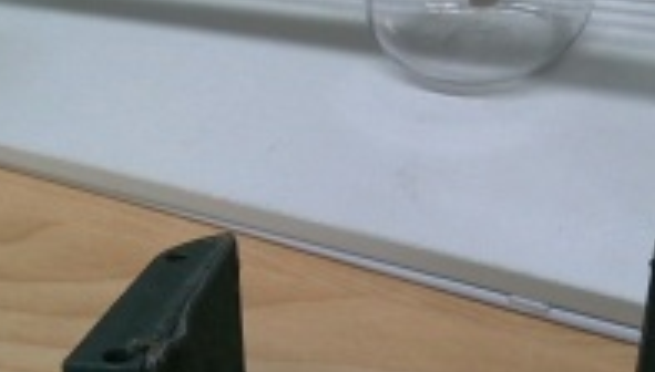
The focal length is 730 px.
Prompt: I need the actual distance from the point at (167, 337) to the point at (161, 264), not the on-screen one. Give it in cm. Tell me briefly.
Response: Estimated: 2.0 cm.

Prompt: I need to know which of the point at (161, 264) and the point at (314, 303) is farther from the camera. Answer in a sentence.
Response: The more distant is the point at (314, 303).

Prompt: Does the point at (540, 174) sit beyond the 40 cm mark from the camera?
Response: No

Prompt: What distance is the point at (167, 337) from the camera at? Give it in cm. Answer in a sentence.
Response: It's about 7.6 cm away.

